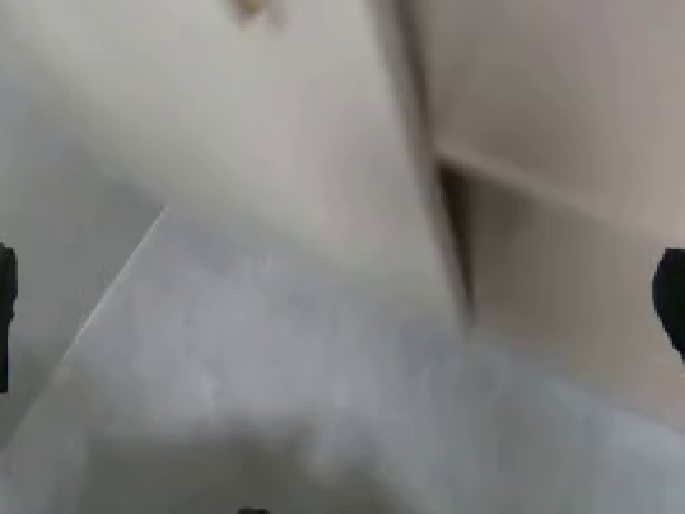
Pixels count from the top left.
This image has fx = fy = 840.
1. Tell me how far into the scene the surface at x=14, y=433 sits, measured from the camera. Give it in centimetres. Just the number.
97.2
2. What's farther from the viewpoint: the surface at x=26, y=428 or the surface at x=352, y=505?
surface at x=26, y=428
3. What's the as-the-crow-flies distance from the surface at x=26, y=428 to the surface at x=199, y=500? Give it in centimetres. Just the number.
25.0
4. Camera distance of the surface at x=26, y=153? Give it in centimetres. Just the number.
79.1
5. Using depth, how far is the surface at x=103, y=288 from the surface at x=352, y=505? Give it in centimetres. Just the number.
38.4
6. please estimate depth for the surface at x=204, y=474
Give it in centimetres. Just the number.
88.5
